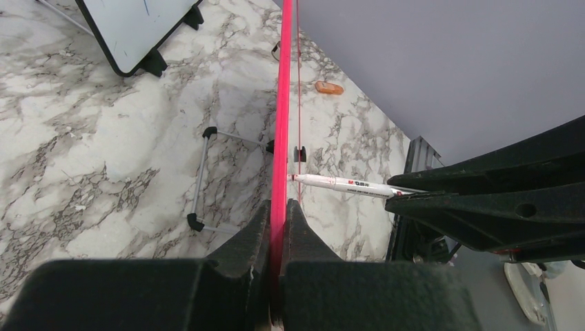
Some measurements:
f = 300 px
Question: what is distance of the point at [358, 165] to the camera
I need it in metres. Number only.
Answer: 0.619

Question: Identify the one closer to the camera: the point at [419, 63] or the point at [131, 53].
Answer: point at [131, 53]

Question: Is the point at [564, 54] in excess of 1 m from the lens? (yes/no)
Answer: no

